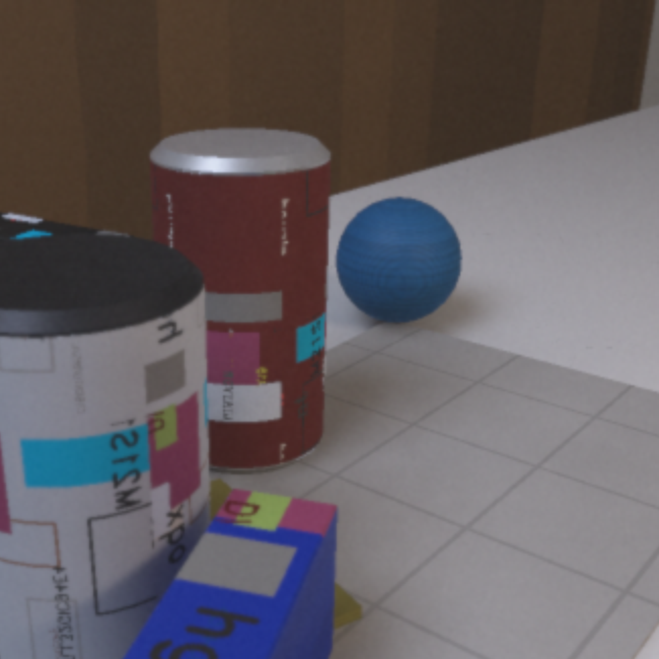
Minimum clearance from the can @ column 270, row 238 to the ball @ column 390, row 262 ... 9.6 cm
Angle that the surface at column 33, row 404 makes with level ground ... 90°
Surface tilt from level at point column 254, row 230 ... 90°
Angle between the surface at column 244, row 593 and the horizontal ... 0°
